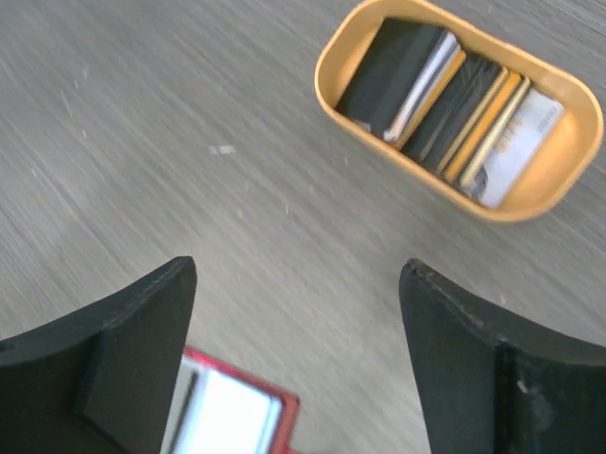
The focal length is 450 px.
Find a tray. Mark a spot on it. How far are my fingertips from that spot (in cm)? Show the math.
Where the fingertips would meet: pixel (294, 267), depth ≈ 14.9 cm
Tray: pixel (563, 157), depth ≈ 29.6 cm
Forward = object depth - fingertip depth = 29.6 - 14.9 = 14.7 cm
Right of the fingertips ≈ 17.8 cm
Down from the fingertips ≈ -5.6 cm
Distance = sqrt(forward^2 + right^2 + down^2) = sqrt(14.7^2 + 17.8^2 + (-5.6)^2) = 23.8 cm
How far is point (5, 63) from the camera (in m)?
0.49
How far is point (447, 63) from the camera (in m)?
0.31
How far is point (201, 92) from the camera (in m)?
0.41
